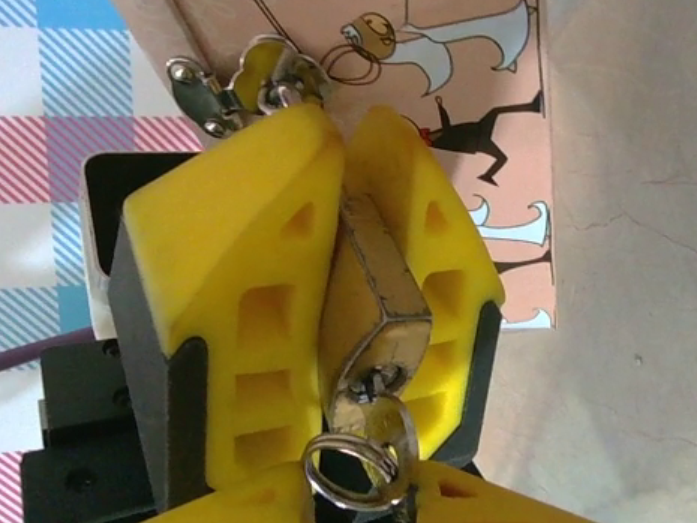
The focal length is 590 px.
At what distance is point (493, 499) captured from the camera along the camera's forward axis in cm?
7.5

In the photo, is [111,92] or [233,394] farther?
[111,92]

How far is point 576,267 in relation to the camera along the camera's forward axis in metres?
0.281

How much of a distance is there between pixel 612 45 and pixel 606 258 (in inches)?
3.56

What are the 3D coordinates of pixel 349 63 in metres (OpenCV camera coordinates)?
(0.000, -0.045, 0.135)

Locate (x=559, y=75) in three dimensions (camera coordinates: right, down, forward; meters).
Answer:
(0.103, -0.090, 0.288)

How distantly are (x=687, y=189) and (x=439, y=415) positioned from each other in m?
0.159

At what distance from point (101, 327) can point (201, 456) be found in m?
0.095

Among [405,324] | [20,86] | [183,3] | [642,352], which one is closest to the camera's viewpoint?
[405,324]

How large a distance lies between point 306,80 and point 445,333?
7.0cm

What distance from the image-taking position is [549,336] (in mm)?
308

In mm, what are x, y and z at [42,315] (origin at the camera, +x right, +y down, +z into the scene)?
(-319, 56, 610)

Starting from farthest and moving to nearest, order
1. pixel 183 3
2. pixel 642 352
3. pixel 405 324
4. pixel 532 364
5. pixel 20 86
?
pixel 20 86 > pixel 532 364 > pixel 642 352 > pixel 183 3 > pixel 405 324

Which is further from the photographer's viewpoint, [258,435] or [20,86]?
[20,86]

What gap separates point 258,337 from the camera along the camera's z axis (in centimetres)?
8.6

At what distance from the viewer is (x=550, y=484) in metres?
0.310

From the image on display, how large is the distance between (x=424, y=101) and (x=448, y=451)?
0.079 metres

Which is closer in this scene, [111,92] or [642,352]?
[642,352]

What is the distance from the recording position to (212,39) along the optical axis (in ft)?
0.449

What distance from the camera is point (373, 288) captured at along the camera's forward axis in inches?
3.17

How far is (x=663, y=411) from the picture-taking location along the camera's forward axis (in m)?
0.228

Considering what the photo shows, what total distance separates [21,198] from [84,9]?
0.665 feet

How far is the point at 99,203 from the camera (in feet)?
0.530
